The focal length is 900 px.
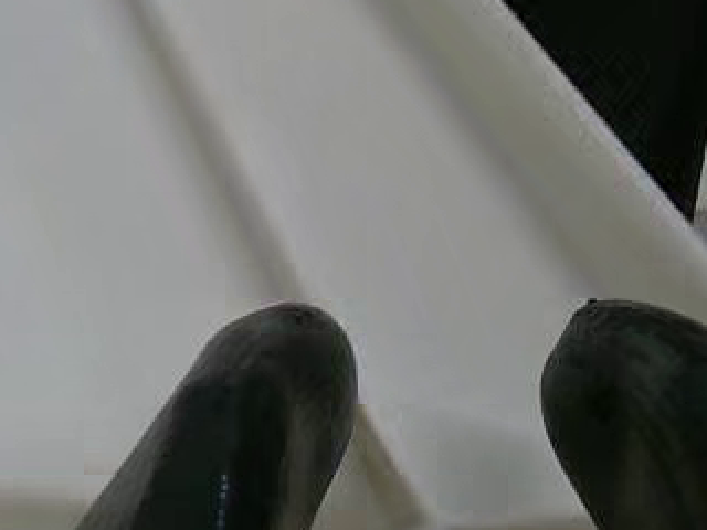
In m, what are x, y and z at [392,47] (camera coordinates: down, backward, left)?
(-0.042, -0.173, -0.008)

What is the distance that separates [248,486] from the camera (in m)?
0.064

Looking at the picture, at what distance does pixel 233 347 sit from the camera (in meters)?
0.084

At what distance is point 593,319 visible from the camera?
3.70 inches

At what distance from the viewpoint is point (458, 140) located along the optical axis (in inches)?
6.53

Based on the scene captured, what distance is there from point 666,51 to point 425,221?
7.2cm

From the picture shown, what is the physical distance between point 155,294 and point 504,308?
0.057 m

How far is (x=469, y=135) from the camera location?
167mm

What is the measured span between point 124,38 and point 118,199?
0.122 ft

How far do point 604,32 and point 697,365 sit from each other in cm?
12.7

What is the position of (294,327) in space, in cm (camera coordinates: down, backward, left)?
(0.6, -9.1, 0.6)

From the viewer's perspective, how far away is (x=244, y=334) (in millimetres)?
88

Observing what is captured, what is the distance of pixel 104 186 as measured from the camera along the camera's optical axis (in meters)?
0.166

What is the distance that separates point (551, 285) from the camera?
0.458 ft

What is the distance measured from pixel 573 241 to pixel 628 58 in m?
0.054

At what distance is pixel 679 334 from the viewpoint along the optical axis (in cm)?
8.1

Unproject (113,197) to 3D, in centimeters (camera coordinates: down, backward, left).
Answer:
(-1.2, -16.4, 4.3)
